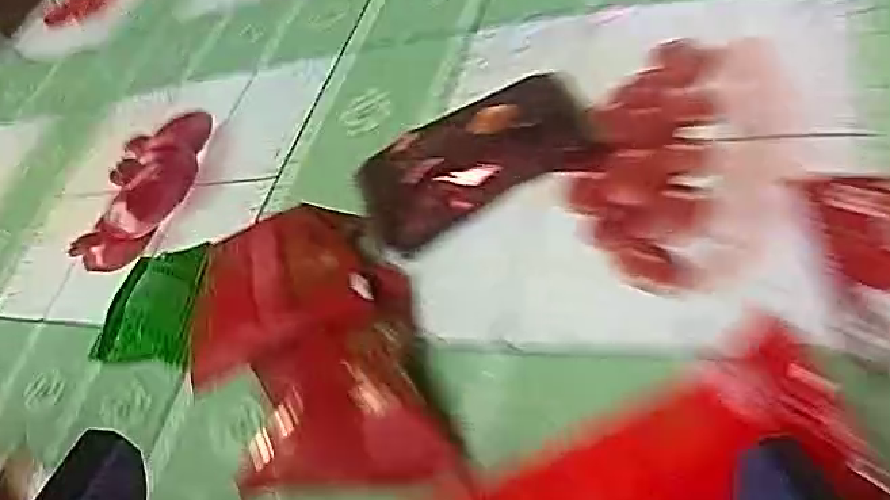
Prompt: Locate a small green sachet with one point. Not visible? Then just say "null".
Response: (152,309)

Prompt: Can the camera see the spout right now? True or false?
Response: False

